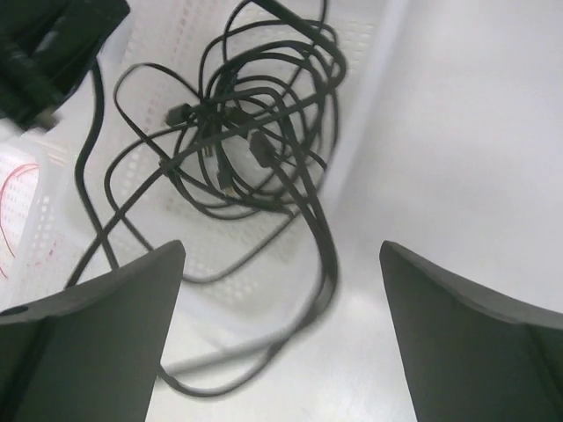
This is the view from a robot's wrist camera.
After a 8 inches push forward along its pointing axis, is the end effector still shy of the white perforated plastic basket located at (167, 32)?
yes
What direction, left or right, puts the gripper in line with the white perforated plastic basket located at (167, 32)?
Left for the white perforated plastic basket located at (167, 32).
